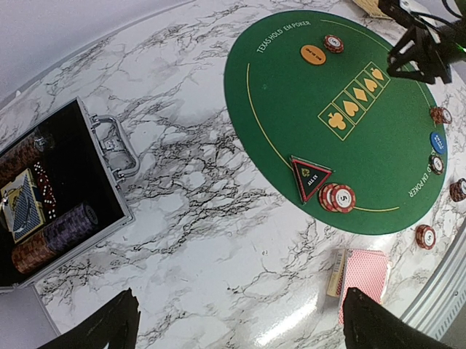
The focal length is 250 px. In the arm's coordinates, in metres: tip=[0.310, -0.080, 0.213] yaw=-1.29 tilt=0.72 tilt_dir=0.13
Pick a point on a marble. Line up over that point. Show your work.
Marble: at (226, 265)
Where the gripper would land: (219, 268)
Error right in the image ≈ 0.008 m
Error up in the image ≈ 0.003 m
Image right, in the arm's axes = (cos(yaw), sin(yaw)) = (cos(-1.29), sin(-1.29)) = (0.277, -0.961)
Image up, in the arm's axes = (-sin(yaw), cos(yaw)) = (0.961, 0.277)
Move = error right · image right + error up · image up = 0.008 · (0.277, -0.961) + 0.003 · (0.961, 0.277) = (0.005, -0.007) m
New position = tip + move = (0.310, -0.080) + (0.005, -0.007) = (0.315, -0.087) m
Distance to move = √(0.005² + (-0.007)²) = 0.009 m
Lined up before moving (within 0.02 m)? 0.009 < 0.02, so yes
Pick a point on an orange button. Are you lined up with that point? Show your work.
Orange button: at (311, 54)
Where the gripper would land: (219, 268)
Error right in the image ≈ 0.166 m
Error up in the image ≈ 0.355 m
Image right, in the arm's axes = (cos(yaw), sin(yaw)) = (cos(-1.29), sin(-1.29)) = (0.277, -0.961)
Image up, in the arm's axes = (-sin(yaw), cos(yaw)) = (0.961, 0.277)
Move = error right · image right + error up · image up = 0.166 · (0.277, -0.961) + 0.355 · (0.961, 0.277) = (0.387, -0.061) m
New position = tip + move = (0.310, -0.080) + (0.387, -0.061) = (0.697, -0.141) m
Distance to move = √(0.387² + (-0.061)²) = 0.392 m
Lined up (within 0.02 m)? 0.392 ≥ 0.02, so no
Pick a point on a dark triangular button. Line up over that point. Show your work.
Dark triangular button: at (311, 174)
Where the gripper would land: (219, 268)
Error right in the image ≈ 0.127 m
Error up in the image ≈ 0.120 m
Image right, in the arm's axes = (cos(yaw), sin(yaw)) = (cos(-1.29), sin(-1.29)) = (0.277, -0.961)
Image up, in the arm's axes = (-sin(yaw), cos(yaw)) = (0.961, 0.277)
Move = error right · image right + error up · image up = 0.127 · (0.277, -0.961) + 0.120 · (0.961, 0.277) = (0.150, -0.089) m
New position = tip + move = (0.310, -0.080) + (0.150, -0.089) = (0.460, -0.169) m
Distance to move = √(0.150² + (-0.089)²) = 0.174 m
Lined up before moving (within 0.02 m)? 0.174 ≥ 0.02, so no
